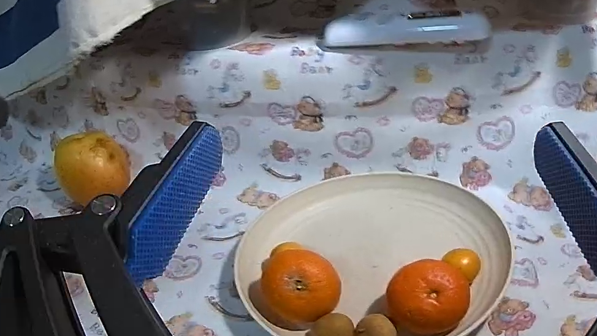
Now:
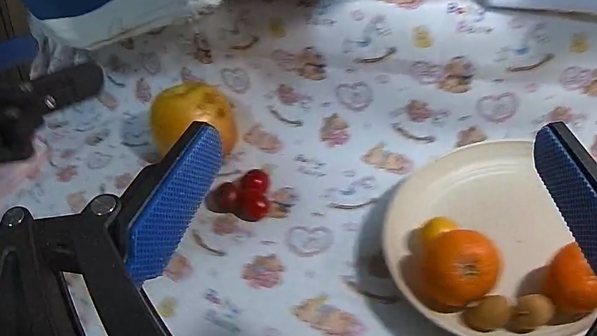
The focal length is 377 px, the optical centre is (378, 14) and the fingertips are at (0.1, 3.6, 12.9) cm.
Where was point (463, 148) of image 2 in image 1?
[321, 183]
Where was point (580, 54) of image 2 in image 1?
[426, 85]
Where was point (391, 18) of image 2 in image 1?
[243, 64]
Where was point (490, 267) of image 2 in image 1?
[321, 284]
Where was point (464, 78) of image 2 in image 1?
[316, 117]
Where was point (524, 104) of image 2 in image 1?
[379, 138]
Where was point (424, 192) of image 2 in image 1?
[282, 223]
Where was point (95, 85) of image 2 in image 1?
out of view
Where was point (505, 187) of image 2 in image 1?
[364, 218]
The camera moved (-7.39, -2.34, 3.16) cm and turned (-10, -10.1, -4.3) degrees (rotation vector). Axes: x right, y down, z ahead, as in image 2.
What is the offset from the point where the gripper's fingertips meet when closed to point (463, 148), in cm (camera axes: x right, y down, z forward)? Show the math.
In image 1: (321, 183)
Lens distortion: too large to triangulate
Depth by eye ~ 30.2 cm
Right of the camera ~ 7.2 cm
Down from the camera ~ 11.4 cm
Offset = (right, down, depth) - fingertips = (7.2, 11.4, 30.2) - (0.1, 3.6, 12.9) = (7.1, 7.8, 17.3) cm
Between the fingers? no
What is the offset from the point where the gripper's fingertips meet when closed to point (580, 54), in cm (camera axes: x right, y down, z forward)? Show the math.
In image 1: (426, 85)
Lens distortion: too large to triangulate
Depth by eye ~ 28.0 cm
Right of the camera ~ 16.7 cm
Down from the camera ~ 3.3 cm
Offset = (right, down, depth) - fingertips = (16.7, 3.3, 28.0) - (0.1, 3.6, 12.9) = (16.6, -0.3, 15.1) cm
Between the fingers? no
